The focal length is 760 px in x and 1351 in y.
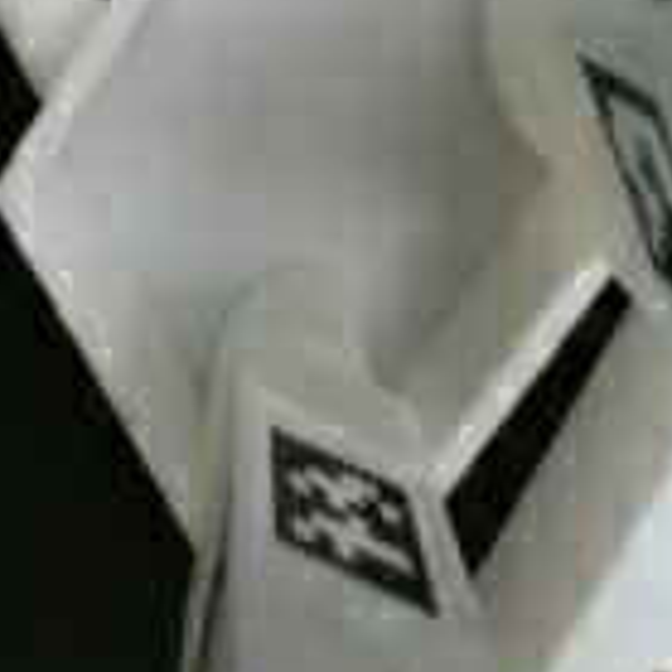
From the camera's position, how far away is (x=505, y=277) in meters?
0.150

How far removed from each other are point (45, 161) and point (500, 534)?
4.04 inches

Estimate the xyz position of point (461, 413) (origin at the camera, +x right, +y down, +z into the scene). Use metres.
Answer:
(0.023, 0.008, 0.143)

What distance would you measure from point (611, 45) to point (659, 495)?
2.56 inches

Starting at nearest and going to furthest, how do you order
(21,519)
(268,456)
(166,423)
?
(268,456) < (166,423) < (21,519)

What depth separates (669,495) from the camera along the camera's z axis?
0.140 metres

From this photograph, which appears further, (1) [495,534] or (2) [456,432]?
(1) [495,534]

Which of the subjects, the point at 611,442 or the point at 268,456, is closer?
the point at 268,456

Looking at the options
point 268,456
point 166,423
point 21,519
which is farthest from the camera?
point 21,519

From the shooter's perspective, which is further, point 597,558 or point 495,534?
point 495,534

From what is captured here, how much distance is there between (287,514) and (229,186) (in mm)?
65

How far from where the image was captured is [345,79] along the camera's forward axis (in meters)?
0.146

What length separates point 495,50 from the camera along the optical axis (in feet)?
0.461

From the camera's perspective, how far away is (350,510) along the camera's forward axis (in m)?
0.098

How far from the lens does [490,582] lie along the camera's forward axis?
16.4 cm

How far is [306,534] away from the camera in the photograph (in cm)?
8.9

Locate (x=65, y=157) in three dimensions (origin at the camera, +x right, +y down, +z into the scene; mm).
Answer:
(-52, -19, 142)

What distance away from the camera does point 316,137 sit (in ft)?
0.483

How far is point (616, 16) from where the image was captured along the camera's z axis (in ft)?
0.298

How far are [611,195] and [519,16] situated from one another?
2.3 centimetres

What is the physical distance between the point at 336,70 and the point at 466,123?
26 millimetres

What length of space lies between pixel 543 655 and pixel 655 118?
0.246 ft

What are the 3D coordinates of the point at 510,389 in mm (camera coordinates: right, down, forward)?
(31, 5, 140)
